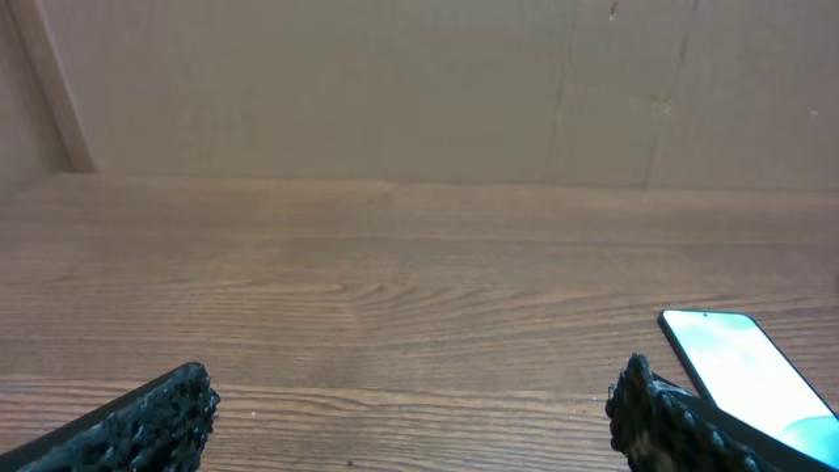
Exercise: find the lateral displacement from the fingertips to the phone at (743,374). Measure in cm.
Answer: right by 23.5
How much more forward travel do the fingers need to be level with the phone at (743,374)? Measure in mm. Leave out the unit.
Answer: 160
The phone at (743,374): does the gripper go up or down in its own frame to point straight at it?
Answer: down
